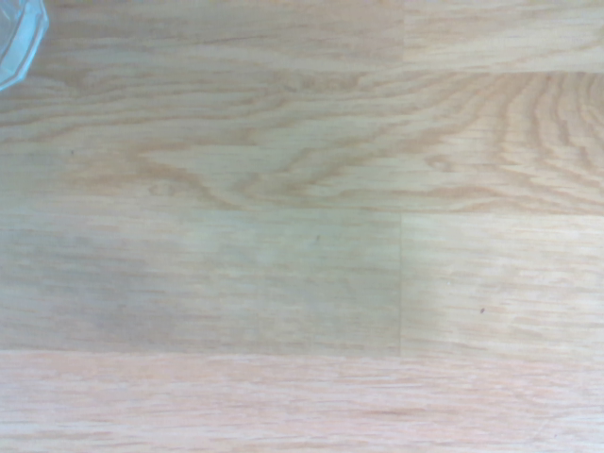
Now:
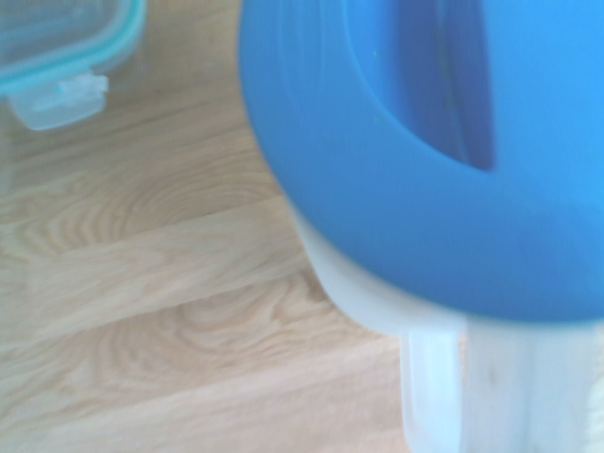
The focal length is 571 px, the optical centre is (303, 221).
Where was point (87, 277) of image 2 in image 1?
out of view
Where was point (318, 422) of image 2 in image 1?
out of view
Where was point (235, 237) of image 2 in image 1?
out of view
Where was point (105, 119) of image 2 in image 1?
out of view
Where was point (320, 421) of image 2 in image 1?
out of view
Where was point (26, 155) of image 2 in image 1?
out of view
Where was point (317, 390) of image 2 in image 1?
out of view
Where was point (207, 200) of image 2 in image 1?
out of view
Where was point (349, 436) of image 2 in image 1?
out of view
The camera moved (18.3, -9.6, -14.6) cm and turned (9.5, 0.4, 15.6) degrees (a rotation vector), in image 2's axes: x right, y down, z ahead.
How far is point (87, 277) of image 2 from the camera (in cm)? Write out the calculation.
Match in image 1: out of view, so can't triangulate
Depth ≈ 33.7 cm
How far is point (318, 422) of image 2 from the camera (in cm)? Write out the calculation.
Match in image 1: out of view, so can't triangulate
Depth ≈ 31.3 cm
